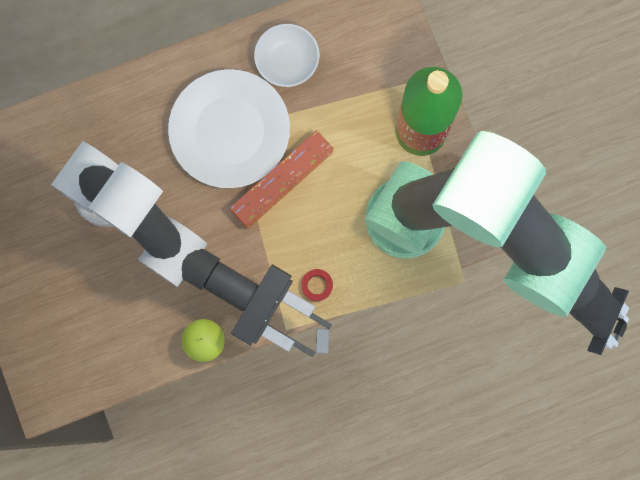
camera depth of the bottle located at <428, 110>	186 cm.
Euclidean the box located at <282, 179>–the plate located at <229, 128>	14 cm.
the box located at <282, 179> distance from viewpoint	207 cm.
point <343, 170> ↔ the bottle located at <428, 110> distance	29 cm.
direct distance the bowl located at <286, 55>–point <268, 355>	97 cm.
nearer of the bowl located at <286, 55> and point <382, 400>	The bowl located at <286, 55>.
